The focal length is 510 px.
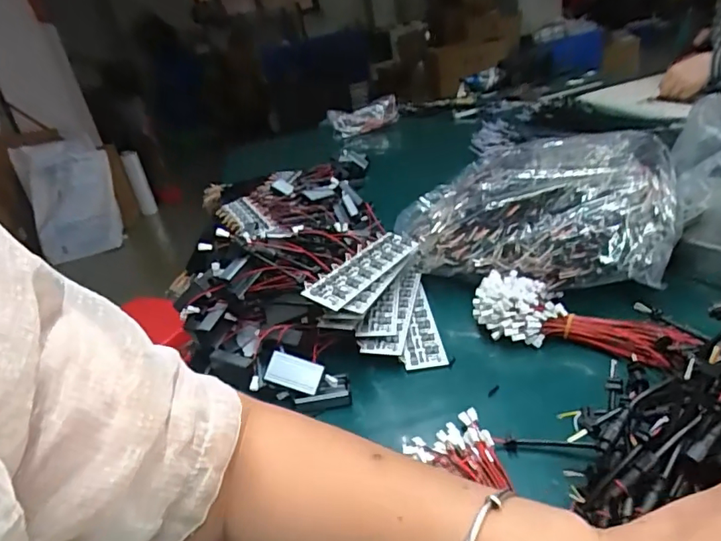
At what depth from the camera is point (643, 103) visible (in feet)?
3.50

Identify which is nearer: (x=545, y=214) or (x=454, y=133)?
(x=545, y=214)

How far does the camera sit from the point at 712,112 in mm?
641

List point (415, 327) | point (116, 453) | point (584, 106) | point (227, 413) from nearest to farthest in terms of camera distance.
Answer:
point (116, 453) < point (227, 413) < point (415, 327) < point (584, 106)

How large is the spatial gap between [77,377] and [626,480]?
0.968ft

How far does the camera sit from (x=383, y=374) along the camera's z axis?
48.9 cm

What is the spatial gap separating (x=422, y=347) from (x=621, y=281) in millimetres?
215

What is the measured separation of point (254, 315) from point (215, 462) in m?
0.28

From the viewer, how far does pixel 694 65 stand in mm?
996

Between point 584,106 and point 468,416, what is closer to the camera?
point 468,416

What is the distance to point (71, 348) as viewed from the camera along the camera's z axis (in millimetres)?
218

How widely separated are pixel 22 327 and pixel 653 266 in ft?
1.64

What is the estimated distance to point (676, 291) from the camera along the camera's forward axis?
21.65 inches

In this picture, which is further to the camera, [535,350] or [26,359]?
[535,350]

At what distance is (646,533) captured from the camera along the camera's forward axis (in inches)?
8.94

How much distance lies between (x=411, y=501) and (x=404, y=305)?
0.33 metres

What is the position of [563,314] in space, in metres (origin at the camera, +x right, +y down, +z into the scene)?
(0.193, 0.042, 0.486)

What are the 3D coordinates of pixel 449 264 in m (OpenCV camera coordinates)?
(0.106, -0.007, 0.605)

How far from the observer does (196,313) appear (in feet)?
1.68

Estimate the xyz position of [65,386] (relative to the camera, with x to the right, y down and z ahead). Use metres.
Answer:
(-0.122, 0.048, 0.211)

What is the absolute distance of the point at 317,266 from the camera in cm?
51.5

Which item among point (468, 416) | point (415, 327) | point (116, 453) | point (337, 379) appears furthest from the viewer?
point (415, 327)

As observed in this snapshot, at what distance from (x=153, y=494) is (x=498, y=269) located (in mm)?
424
